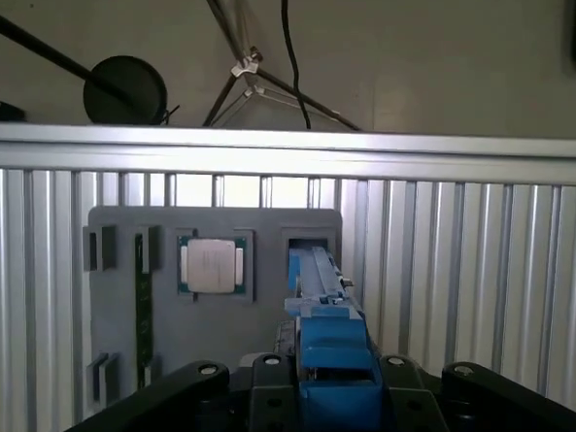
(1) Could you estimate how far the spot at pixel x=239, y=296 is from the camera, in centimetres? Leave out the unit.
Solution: 30.2
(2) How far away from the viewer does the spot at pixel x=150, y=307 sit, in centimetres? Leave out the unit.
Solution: 31.0
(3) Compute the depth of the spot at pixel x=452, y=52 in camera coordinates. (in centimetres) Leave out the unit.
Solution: 110.4
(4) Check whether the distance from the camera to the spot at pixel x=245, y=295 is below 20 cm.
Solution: no
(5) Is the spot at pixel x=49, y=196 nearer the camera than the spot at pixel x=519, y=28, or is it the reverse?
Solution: spot at pixel x=49, y=196
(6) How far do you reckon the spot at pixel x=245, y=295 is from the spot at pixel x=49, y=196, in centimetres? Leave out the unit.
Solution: 18.4
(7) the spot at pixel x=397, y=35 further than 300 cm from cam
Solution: no
